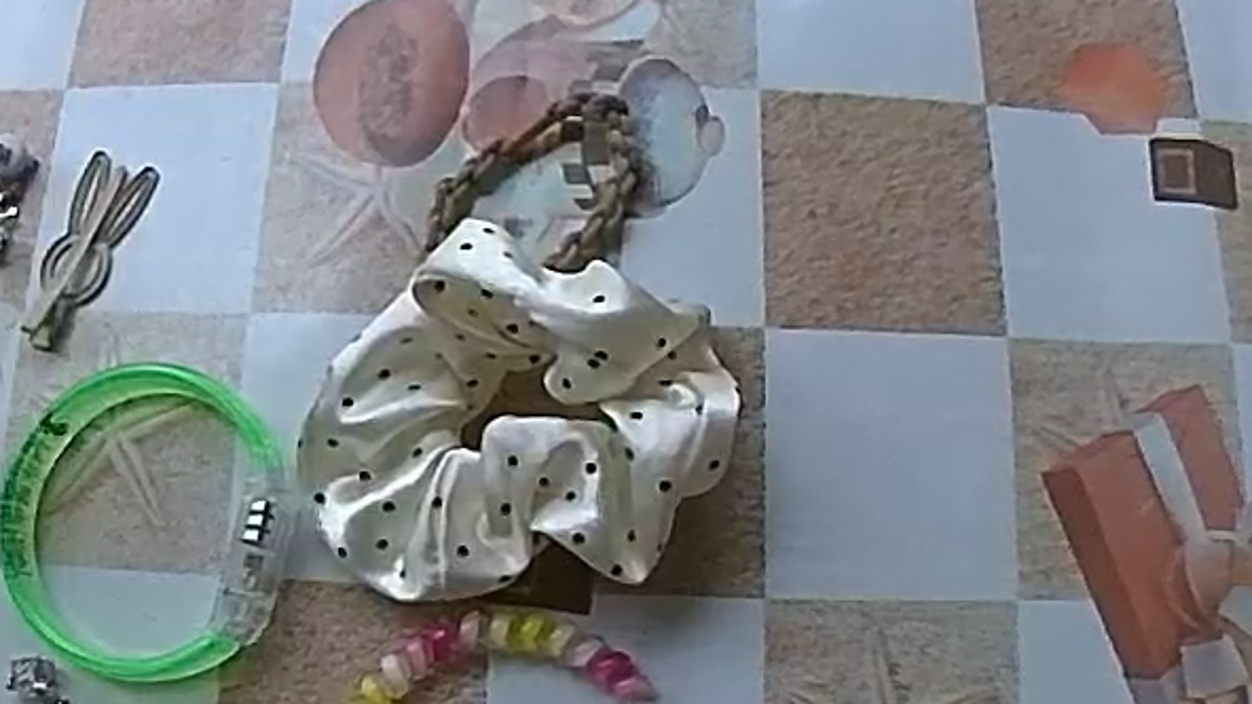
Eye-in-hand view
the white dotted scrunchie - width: 83 mm
